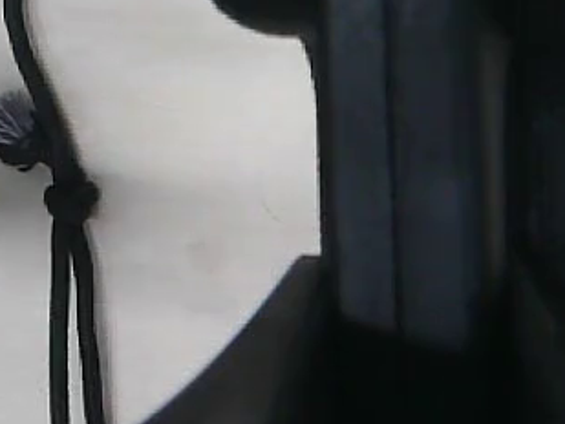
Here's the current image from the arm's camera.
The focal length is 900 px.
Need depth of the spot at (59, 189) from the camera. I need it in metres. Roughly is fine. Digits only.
0.37
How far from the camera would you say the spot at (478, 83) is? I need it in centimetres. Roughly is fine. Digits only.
10
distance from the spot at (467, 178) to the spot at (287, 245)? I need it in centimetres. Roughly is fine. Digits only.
25
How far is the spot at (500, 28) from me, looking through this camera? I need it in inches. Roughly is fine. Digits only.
4
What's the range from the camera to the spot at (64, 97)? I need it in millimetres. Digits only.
371
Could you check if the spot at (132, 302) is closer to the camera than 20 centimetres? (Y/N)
N
